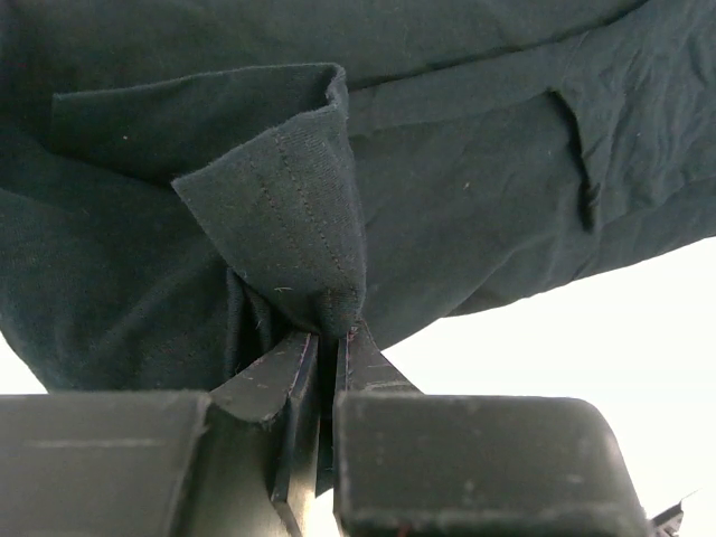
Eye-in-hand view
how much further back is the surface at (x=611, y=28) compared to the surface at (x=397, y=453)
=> The surface at (x=611, y=28) is farther by 18.7 cm.
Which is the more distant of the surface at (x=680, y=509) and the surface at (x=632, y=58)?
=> The surface at (x=680, y=509) lies farther out.
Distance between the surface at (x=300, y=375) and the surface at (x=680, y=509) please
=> About 68.3 cm, straight-line.
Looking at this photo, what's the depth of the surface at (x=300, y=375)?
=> The surface at (x=300, y=375) sits about 9.0 cm away.
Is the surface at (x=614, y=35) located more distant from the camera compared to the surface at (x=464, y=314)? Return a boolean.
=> False
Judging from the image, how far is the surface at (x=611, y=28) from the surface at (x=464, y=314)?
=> Roughly 17.1 cm.
